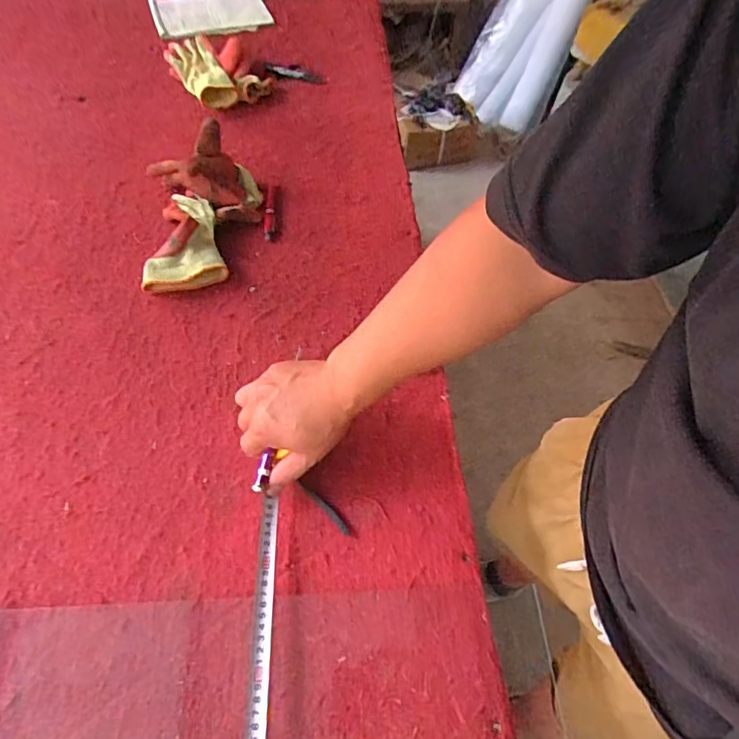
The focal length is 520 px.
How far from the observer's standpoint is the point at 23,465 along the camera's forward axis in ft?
2.046

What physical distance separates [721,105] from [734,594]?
216 mm

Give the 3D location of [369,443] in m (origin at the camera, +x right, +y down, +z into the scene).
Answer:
(0.000, 0.091, 0.640)

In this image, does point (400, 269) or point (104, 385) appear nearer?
point (104, 385)

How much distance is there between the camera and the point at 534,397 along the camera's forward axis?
173.3 cm

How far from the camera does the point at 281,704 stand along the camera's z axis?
19.08 inches

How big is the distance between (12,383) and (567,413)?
1.578 m

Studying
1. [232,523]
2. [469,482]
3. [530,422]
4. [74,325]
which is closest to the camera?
[232,523]

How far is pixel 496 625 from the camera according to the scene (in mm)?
1243

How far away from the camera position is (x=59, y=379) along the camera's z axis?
0.694 metres

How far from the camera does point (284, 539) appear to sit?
573mm

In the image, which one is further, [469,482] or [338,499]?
[469,482]

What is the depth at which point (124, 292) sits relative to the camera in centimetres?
78.5

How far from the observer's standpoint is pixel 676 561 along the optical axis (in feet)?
0.916

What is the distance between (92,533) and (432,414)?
416 millimetres

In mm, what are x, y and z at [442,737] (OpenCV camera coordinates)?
(67, 337, 478)

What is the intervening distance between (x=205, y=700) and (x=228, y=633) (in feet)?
0.191

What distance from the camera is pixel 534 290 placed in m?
0.415

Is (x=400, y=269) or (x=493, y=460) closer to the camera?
(x=400, y=269)

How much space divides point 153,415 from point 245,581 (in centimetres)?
24.3

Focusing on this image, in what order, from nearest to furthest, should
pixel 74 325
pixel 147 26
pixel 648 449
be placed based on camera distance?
pixel 648 449
pixel 74 325
pixel 147 26

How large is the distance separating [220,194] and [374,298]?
1.075ft

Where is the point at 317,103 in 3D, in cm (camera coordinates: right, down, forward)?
(-11.1, -56.5, 111.0)
